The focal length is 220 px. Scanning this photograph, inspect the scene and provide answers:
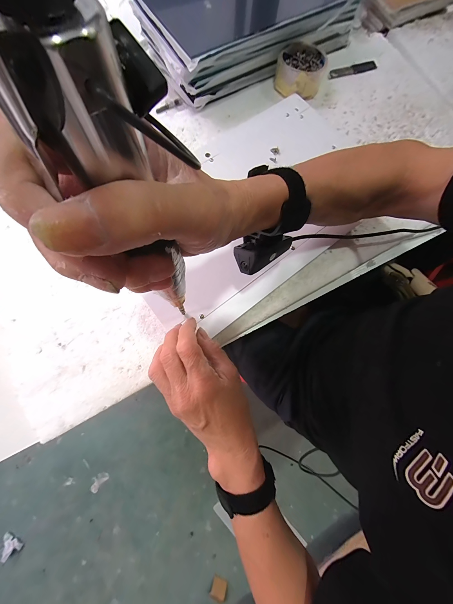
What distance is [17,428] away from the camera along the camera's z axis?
26.1cm

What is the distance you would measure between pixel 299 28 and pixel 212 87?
0.579ft

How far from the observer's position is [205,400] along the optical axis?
0.215 meters

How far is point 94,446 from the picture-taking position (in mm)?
992

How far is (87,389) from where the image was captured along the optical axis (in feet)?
0.892

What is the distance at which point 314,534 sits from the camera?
928mm

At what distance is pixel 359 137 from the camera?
1.317 ft

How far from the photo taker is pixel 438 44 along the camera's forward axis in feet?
1.554

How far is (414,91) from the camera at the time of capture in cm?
43.5

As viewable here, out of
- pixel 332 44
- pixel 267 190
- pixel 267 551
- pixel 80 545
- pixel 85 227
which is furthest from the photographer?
pixel 80 545

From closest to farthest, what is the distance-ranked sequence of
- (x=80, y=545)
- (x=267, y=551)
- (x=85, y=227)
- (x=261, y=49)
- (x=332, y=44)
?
(x=85, y=227) < (x=267, y=551) < (x=261, y=49) < (x=332, y=44) < (x=80, y=545)

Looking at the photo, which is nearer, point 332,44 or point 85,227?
point 85,227

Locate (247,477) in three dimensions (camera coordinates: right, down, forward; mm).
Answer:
(22, 187, 234)

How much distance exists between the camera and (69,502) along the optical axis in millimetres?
910

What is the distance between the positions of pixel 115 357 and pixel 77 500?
109.3 centimetres

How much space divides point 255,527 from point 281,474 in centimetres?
95.3

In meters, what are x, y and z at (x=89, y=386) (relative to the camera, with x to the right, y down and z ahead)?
(-0.171, 0.105, 0.273)

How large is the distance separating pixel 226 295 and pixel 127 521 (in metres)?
1.213

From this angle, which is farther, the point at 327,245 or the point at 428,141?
the point at 428,141

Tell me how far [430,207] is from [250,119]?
333 mm

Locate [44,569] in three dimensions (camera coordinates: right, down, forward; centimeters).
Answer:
(-71.6, 105.1, 85.9)

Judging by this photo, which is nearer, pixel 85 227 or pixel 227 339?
pixel 85 227

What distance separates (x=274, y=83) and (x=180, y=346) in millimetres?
522
